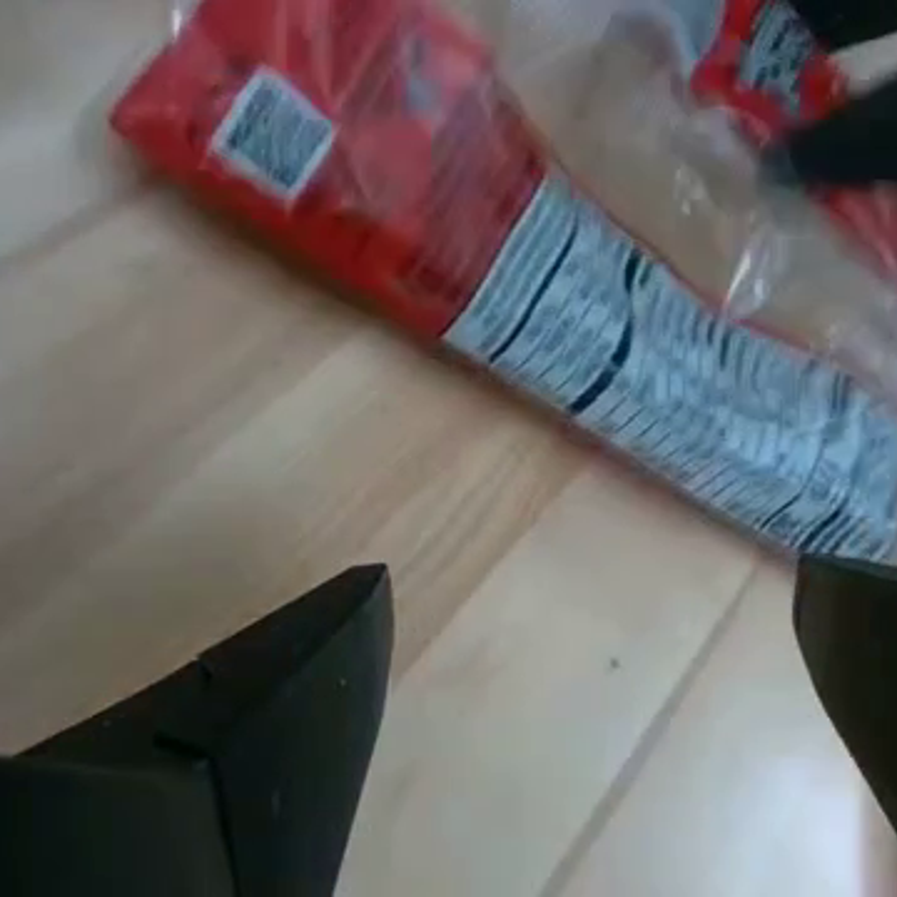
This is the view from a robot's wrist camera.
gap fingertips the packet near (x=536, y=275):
59 millimeters
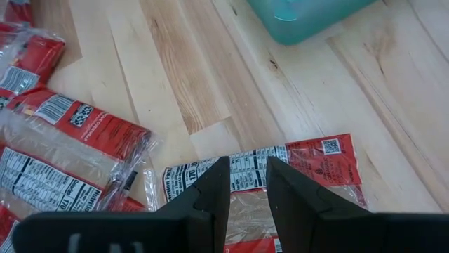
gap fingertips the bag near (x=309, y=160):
82 millimeters
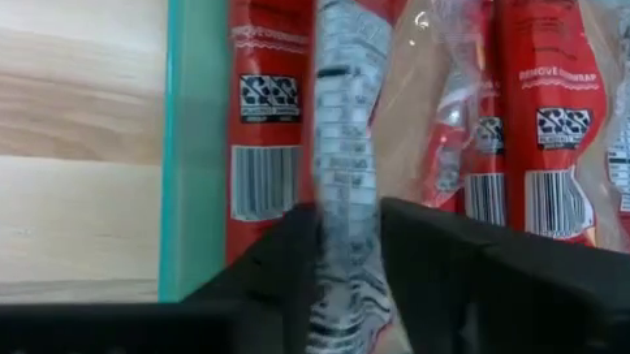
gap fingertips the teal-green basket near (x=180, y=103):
93 millimeters
